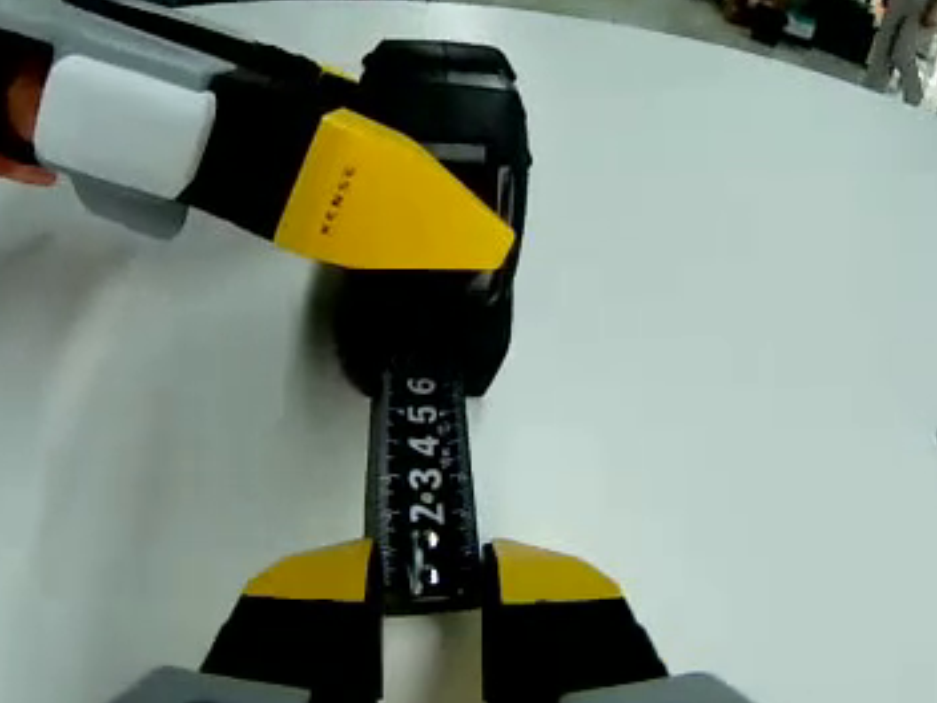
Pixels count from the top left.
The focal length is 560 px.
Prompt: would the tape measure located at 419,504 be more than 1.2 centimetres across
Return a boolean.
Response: true

